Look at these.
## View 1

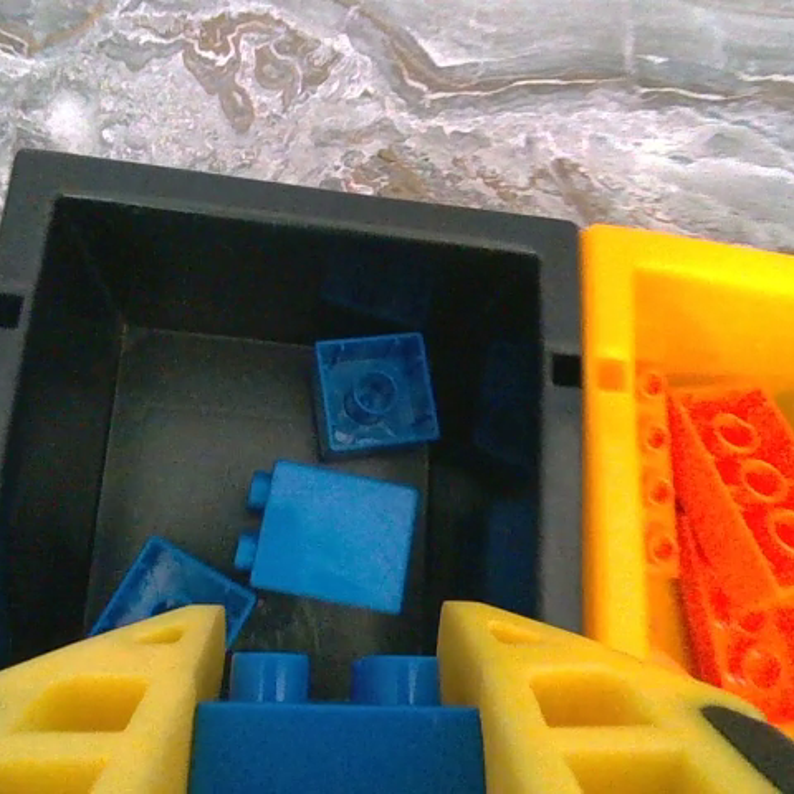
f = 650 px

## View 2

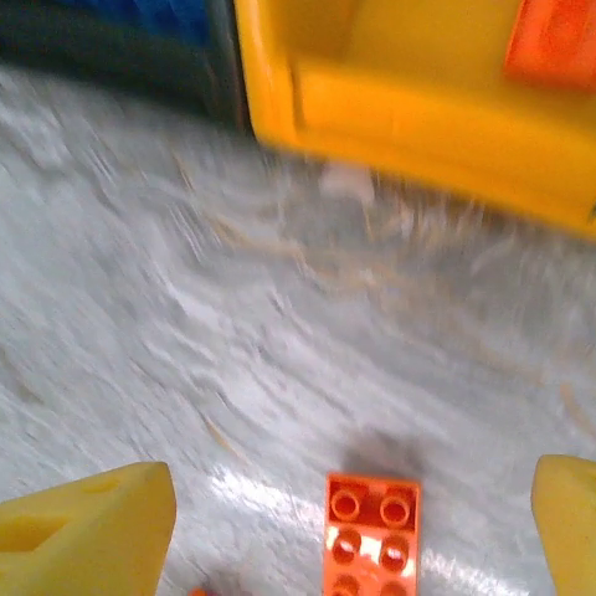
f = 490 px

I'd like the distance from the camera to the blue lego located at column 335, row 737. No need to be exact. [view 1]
approx. 7 centimeters

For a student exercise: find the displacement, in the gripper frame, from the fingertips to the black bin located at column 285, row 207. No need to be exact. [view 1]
1 centimeter left / 5 centimeters up / 7 centimeters forward

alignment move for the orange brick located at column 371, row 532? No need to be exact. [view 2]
1 centimeter right / 6 centimeters down

